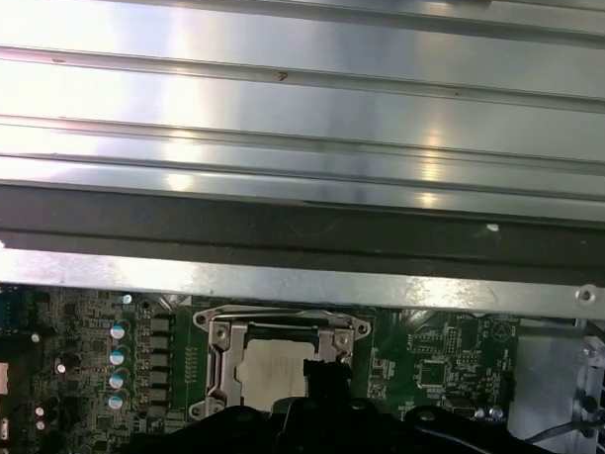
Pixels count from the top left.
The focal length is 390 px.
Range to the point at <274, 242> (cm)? 7.4 cm
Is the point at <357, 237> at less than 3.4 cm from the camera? nope
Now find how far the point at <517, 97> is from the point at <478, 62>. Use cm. 3.4 cm
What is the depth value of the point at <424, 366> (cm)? 23.7 cm
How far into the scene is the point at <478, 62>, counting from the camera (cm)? 24.8 cm
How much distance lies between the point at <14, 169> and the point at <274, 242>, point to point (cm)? 24.8 cm
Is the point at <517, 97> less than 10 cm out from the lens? nope
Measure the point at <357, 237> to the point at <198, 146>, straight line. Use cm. 19.9 cm
